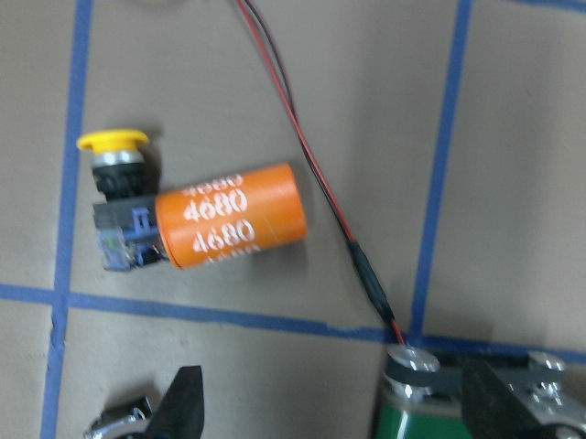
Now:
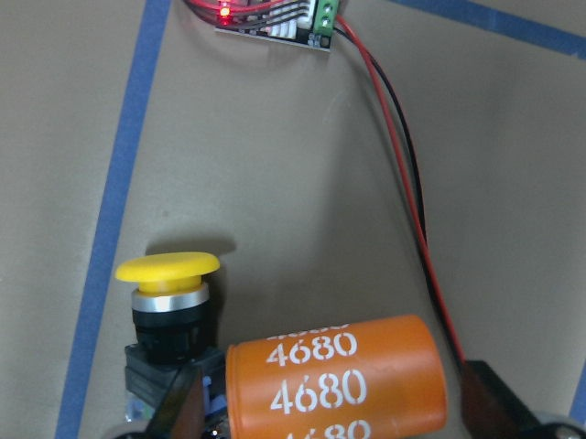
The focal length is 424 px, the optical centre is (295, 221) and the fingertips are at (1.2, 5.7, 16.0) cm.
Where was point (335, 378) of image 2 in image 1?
[229, 205]
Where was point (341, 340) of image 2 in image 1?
[233, 182]
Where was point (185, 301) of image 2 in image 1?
[124, 158]
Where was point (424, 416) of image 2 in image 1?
[291, 223]
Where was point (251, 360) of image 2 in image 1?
[173, 199]
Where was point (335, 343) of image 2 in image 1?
[229, 184]
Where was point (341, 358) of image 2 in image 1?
[233, 193]
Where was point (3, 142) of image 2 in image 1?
out of view
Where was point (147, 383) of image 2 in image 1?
[106, 214]
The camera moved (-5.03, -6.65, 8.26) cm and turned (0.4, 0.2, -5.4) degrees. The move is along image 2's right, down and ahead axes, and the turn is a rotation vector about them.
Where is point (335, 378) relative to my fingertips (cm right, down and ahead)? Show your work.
In image 1: (229, 205)
Lens distortion: small
Without the rotation = (229, 205) rotated by (-0.4, -0.2, 5.4) degrees = (229, 202)
Disparity in y = 202 - 378 = -176 px
Pixels from centre = 202 - 221 = -19 px
Depth = (focal length * move down - pixels from centre * move ahead) / disparity = (424 * (-6.65) - (-19) * 8.26) / (-176) = (-2819.6 - (-156.94)) / (-176) = -2662.66 / (-176) = 15.1 cm
Right of the camera = (x - centre x) * depth / focal length = (335 - 295) * 15.1 / 424 = 1.4 cm
Down from the camera = (y - centre y) * depth / focal length = (378 - 221) * 15.1 / 424 = 5.6 cm
Offset = (right, down, depth) - fingertips = (1.4, 5.6, 15.1) - (1.2, 5.7, 16.0) = (0.2, -0.1, -0.9) cm
Would closing now pinch that exact spot? yes
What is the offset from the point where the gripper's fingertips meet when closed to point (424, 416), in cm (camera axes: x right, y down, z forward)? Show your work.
In image 1: (291, 223)
Lens distortion: small
Without the rotation = (291, 223) rotated by (-0.4, -0.2, 5.4) degrees = (289, 226)
Disparity in y = 226 - 416 = -190 px
Pixels from centre = 226 - 221 = 5 px
Depth = (focal length * move down - pixels from centre * move ahead) / disparity = (424 * (-6.65) - 5 * 8.26) / (-190) = (-2819.6 - 41.3) / (-190) = -2860.9 / (-190) = 15.1 cm
Right of the camera = (x - centre x) * depth / focal length = (424 - 295) * 15.1 / 424 = 4.6 cm
Down from the camera = (y - centre y) * depth / focal length = (416 - 221) * 15.1 / 424 = 6.9 cm
Offset = (right, down, depth) - fingertips = (4.6, 6.9, 15.1) - (1.2, 5.7, 16.0) = (3.4, 1.2, -0.9) cm
Would closing now pinch that exact spot? maybe
